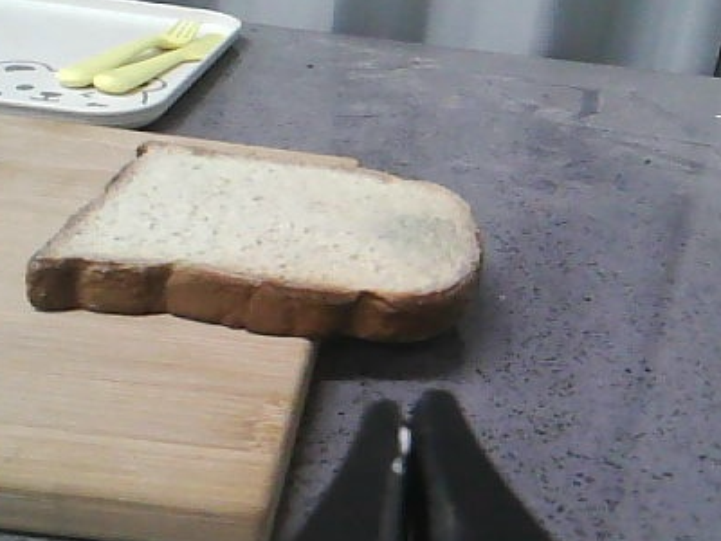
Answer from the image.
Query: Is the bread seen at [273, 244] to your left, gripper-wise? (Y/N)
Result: Y
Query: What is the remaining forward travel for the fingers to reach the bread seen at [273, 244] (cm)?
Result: 17.7 cm
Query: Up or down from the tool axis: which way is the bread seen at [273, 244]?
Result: down
